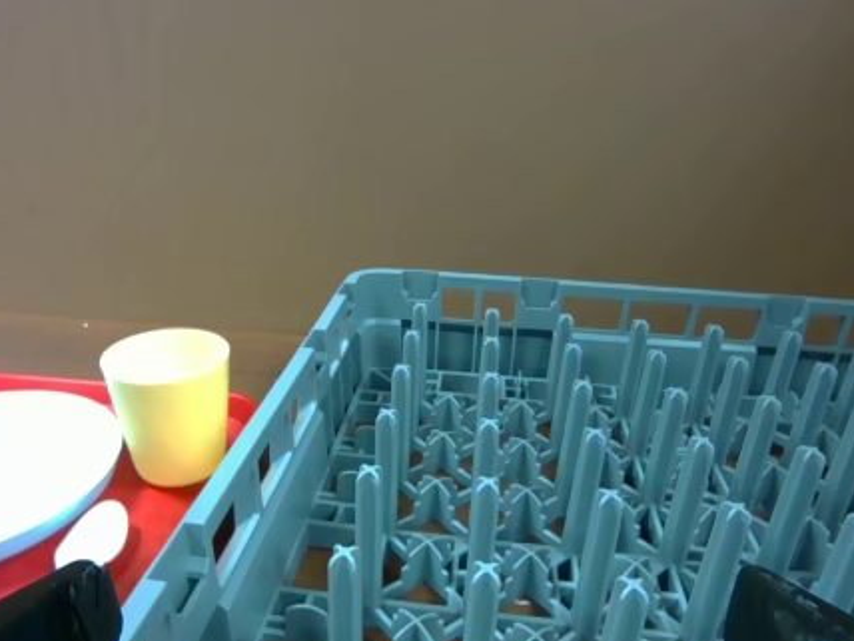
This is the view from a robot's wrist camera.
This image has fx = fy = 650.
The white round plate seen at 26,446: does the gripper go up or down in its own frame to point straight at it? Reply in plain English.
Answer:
For pointing at the white round plate seen at 26,446, the required vertical shift in the gripper's frame is down.
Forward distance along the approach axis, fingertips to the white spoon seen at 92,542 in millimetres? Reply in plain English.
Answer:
The white spoon seen at 92,542 is 203 mm ahead.
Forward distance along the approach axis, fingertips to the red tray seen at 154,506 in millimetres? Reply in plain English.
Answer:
The red tray is 245 mm ahead.
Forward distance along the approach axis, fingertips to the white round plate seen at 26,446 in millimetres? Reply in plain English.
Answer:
The white round plate seen at 26,446 is 300 mm ahead.
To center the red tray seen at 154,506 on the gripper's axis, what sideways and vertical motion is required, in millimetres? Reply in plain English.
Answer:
Aligning the claw with the red tray seen at 154,506 in the end effector's frame takes 160 mm left and 172 mm down.
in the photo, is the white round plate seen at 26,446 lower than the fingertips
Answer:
No.
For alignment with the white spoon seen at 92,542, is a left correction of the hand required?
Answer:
yes
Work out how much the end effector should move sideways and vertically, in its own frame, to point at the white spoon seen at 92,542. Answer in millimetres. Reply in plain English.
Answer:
To center the white spoon seen at 92,542 on the tool axis, the gripper moves 177 mm left and 165 mm down.
